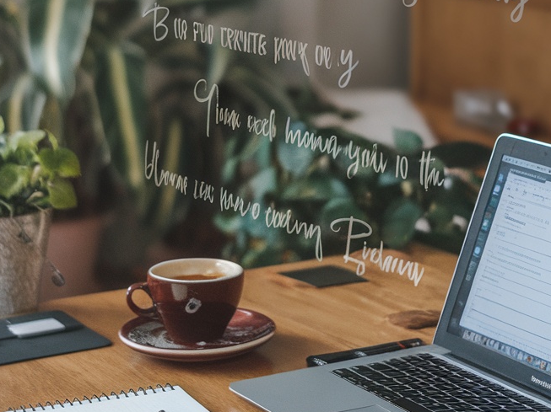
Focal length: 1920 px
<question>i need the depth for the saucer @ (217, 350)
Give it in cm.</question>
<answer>Its depth is about 193.4 cm.</answer>
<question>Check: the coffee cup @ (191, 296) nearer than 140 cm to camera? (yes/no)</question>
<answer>no</answer>
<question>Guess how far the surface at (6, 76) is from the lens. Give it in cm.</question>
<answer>287.3 cm, roughly.</answer>
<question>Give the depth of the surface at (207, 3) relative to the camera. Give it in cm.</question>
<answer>I'd say 250.4 cm.</answer>
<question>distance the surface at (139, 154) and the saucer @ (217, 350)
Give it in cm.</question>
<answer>About 81.1 cm apart.</answer>
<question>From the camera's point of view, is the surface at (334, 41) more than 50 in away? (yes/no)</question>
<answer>yes</answer>
